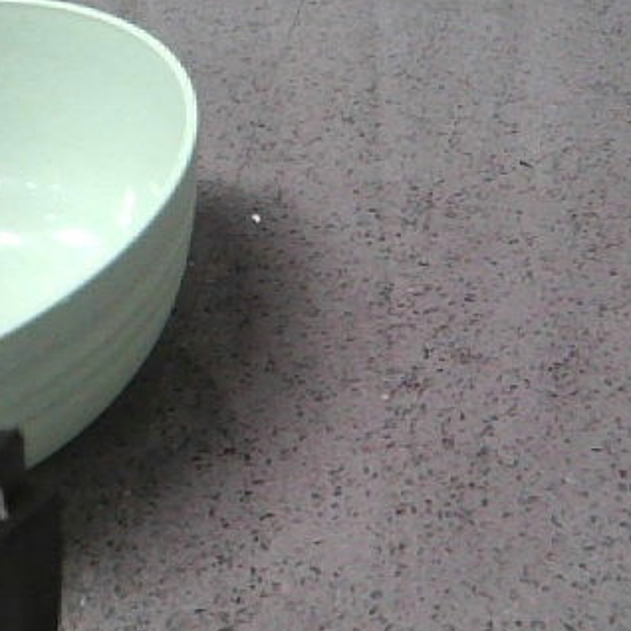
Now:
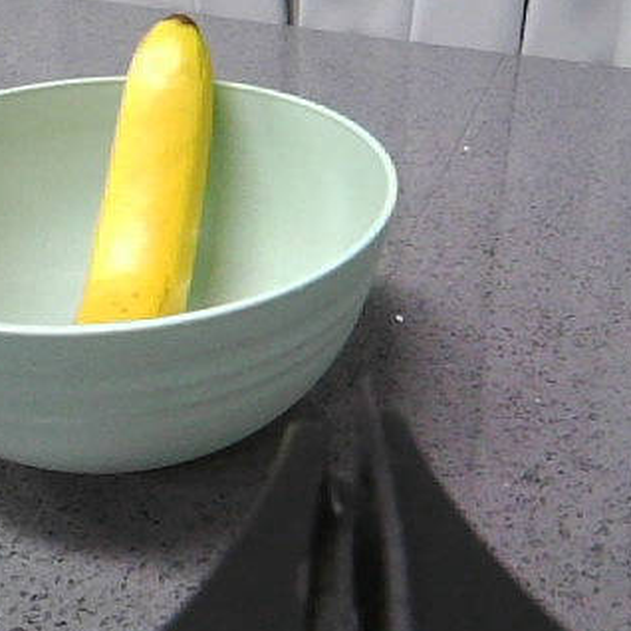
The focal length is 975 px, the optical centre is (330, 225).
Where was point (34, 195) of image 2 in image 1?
out of view
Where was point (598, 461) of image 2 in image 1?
[478, 349]
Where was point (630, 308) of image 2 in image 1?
[501, 161]
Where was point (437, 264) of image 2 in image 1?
[293, 145]
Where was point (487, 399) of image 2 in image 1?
[357, 299]
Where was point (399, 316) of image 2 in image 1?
[256, 215]
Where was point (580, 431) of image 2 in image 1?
[458, 318]
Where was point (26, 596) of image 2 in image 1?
out of view
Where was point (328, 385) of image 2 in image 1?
[183, 315]
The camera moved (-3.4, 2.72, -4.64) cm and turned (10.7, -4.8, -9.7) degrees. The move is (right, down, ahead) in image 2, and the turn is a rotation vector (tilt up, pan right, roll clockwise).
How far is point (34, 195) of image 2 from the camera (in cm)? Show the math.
Match in image 1: out of view, so can't triangulate
Depth by eye ≈ 41.9 cm
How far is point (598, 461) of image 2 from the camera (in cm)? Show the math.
Match in image 1: (478, 349)
Lens distortion: small
Without the rotation = (478, 349) rotated by (-10.7, 4.8, 9.7) degrees = (531, 576)
Disparity in y = 576 − 461 = 115 px
Pixels from centre = 576 − 225 = 351 px
Depth = (focal length × move down − pixels from centre × move ahead) / disparity = (975 × 2.72 − 351 × (-4.64)) / 115 = (2652 − (-1628.64)) / 115 = 4280.64 / 115 = 37.2 cm
